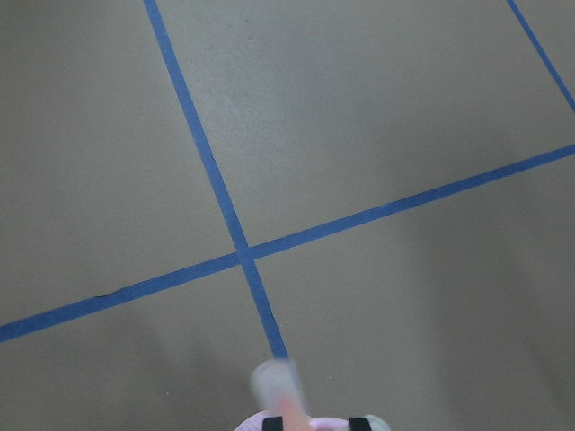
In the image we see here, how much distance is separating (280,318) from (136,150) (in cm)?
16.7

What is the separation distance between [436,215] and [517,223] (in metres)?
0.082

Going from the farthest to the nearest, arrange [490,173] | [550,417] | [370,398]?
[490,173] → [550,417] → [370,398]

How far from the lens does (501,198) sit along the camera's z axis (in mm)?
384

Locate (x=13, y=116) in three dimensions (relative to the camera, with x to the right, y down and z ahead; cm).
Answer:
(-20.0, -7.4, 30.3)

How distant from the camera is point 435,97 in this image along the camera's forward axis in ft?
1.327

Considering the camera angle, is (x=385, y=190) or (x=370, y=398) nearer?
(x=370, y=398)

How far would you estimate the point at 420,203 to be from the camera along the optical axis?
0.362 metres

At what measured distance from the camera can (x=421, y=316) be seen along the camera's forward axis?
0.328 meters

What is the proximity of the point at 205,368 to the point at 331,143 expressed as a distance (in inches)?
8.12

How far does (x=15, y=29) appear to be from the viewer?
12.79 inches

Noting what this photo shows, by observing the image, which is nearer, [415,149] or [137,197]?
[137,197]

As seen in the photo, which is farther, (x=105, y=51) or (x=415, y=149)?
(x=415, y=149)

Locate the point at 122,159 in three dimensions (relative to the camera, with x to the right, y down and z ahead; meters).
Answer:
(-0.123, -0.043, 0.312)

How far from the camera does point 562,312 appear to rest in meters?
0.360

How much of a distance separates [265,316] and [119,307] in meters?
0.100

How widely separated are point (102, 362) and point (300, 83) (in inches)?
10.63

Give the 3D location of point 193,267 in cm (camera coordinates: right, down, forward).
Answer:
(-6.7, 3.6, 29.9)

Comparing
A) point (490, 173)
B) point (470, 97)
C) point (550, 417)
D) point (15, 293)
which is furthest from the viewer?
point (470, 97)

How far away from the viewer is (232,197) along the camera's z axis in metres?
0.323

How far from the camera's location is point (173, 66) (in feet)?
1.140

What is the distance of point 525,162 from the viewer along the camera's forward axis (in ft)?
1.329

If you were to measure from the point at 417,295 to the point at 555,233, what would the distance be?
16.2 cm
